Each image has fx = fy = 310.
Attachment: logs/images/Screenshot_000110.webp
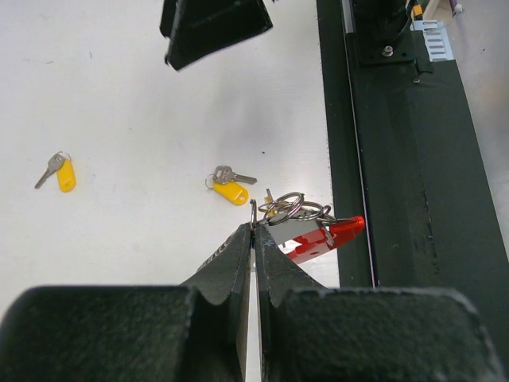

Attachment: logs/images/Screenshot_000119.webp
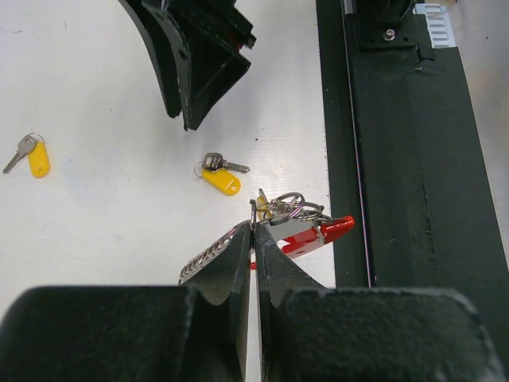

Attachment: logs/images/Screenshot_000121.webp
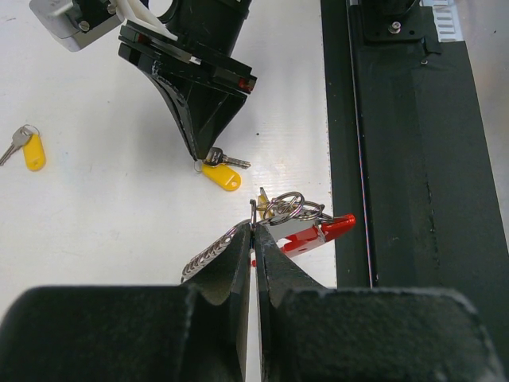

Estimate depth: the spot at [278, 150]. 344 mm
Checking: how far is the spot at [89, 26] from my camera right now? 187 mm
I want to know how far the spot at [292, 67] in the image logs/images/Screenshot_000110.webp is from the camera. 421 mm
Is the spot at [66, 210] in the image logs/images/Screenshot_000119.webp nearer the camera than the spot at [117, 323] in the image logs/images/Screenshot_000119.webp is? No
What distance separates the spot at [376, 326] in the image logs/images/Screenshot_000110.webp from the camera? 31 mm
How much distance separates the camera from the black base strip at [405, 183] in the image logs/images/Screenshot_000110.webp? 346 mm
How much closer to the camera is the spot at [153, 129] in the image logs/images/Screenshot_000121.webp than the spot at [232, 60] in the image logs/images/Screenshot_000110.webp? 78 mm
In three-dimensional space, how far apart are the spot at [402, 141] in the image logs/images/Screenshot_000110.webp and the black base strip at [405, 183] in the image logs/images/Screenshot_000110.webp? 52 mm
